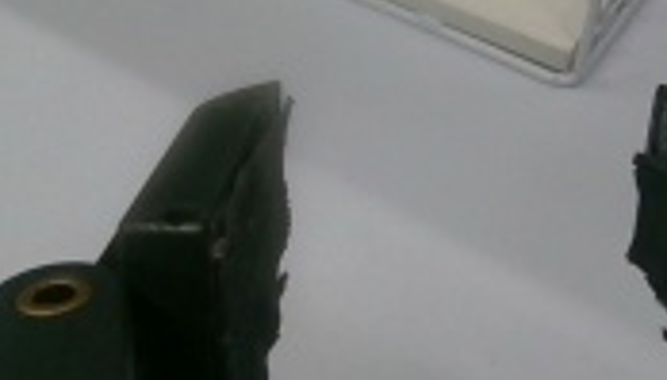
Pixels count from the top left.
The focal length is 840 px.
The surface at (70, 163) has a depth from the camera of 27.2 centimeters.
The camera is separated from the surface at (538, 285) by 23.8 centimeters.
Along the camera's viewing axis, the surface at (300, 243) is 24.9 centimeters out.
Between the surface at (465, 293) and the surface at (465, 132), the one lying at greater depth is the surface at (465, 132).
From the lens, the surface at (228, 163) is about 8.4 centimeters away.
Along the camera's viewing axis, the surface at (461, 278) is 24.0 centimeters out.
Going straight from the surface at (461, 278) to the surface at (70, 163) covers 12.9 centimeters.
